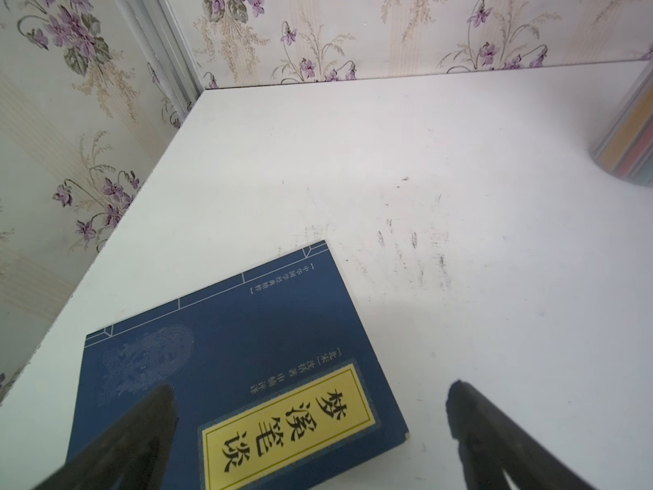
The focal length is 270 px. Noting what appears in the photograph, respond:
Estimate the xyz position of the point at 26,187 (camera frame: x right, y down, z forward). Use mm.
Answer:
(-277, -50, 244)

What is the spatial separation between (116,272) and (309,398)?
0.642 ft

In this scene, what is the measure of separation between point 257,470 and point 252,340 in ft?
0.21

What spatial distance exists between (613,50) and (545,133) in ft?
0.65

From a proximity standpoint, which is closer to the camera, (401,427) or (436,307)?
(401,427)

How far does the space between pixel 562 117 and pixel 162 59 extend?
49.5 cm

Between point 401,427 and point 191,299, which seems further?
point 191,299

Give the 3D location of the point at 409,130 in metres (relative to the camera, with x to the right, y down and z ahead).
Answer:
(0.087, -0.114, 0.292)

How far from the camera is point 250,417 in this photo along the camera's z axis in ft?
0.50

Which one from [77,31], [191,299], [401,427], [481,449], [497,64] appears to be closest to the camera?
[481,449]

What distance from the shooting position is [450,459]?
142 millimetres

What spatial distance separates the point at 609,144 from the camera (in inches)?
8.72

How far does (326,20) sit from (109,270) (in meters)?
0.36

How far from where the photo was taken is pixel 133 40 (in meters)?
0.35

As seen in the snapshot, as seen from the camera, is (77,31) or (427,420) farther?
(77,31)

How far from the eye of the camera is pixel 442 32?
0.34 meters

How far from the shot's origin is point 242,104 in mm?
366

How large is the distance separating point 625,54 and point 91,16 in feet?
2.05

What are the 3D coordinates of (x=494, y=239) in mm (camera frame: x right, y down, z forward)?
(125, -4, 209)

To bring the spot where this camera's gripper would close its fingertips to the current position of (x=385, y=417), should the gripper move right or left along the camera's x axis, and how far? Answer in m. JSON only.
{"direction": "right", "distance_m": 0.033}

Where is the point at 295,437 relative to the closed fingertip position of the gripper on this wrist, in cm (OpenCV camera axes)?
(-1.4, 4.6, 5.0)

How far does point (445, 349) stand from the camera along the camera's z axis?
0.559 feet

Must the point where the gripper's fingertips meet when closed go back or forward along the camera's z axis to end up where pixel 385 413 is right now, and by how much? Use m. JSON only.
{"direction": "forward", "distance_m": 0.051}

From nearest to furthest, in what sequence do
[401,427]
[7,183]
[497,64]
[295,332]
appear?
[401,427]
[295,332]
[7,183]
[497,64]

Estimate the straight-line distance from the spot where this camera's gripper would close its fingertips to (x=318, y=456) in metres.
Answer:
0.07

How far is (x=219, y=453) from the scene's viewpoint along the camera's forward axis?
146 mm

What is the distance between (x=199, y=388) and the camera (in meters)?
0.17
